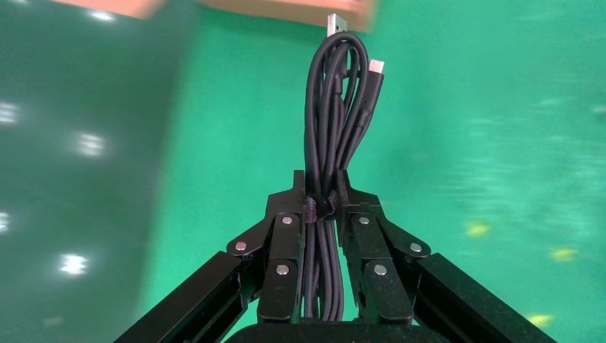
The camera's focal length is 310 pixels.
**Question:** For this image, determine the depth of the spot at <465, 128>. Use cm.
**Answer:** Approximately 25.8 cm

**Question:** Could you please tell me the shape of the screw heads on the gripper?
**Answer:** Small and round

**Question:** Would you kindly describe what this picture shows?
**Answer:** A black gripper is holding a bundled black cable with metal connectors above a shiny green surface.

**Question:** Which is the far one, point <148, 106> or point <78, 280>?
**Answer:** Point <78, 280>

**Question:** Can you see whether point <440, 146> or point <41, 139> is farther from the camera?
**Answer:** Point <41, 139>

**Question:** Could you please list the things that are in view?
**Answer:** In view are a black gripper, a bundled black cable with two connectors, a green surface, a darker glossy area and parts of brownish-orange objects at the top edge.

